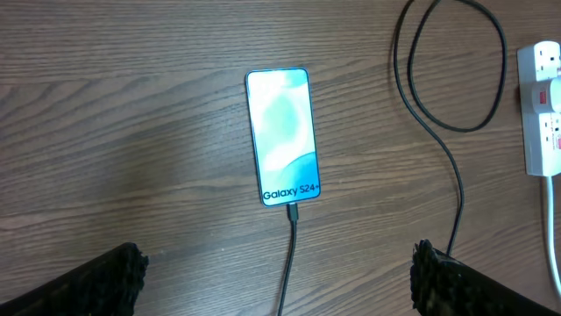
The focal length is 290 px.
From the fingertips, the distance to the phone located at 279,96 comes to 259mm.
